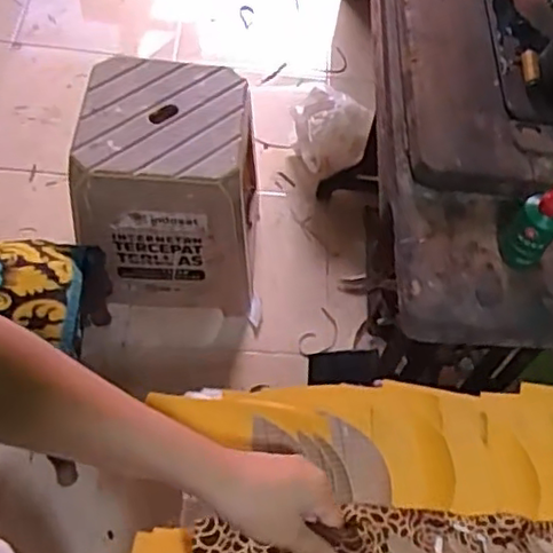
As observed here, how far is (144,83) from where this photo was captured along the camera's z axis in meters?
1.220

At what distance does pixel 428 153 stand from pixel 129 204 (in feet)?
2.017

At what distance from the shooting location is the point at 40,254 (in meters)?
1.103

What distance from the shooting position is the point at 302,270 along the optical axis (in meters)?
1.570

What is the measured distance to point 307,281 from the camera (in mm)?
1548

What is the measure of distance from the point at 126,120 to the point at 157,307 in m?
0.443

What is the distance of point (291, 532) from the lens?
0.467 meters

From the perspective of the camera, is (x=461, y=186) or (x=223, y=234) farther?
(x=223, y=234)

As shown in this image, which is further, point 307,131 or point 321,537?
point 307,131

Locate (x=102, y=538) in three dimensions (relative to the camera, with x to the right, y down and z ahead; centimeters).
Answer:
(-28.8, 43.7, 123.9)

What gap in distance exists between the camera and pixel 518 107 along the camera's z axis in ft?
2.584

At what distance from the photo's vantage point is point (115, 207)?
1200 millimetres

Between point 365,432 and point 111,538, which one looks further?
point 111,538

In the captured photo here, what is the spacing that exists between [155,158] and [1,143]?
67.0cm

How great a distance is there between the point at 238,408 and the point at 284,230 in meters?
1.074

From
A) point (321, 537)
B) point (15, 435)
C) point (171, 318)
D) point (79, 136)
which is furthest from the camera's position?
point (171, 318)

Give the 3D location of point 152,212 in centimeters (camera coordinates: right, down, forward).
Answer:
(-20.7, -11.2, 121.2)

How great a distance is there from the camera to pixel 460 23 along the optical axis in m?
0.827

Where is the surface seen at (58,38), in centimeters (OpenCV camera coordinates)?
(-57.5, -63.9, 189.1)

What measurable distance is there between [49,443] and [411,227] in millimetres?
414

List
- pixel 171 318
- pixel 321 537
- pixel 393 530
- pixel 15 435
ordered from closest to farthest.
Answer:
pixel 15 435 → pixel 321 537 → pixel 393 530 → pixel 171 318

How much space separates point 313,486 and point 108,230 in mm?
875

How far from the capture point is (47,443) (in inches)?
16.89
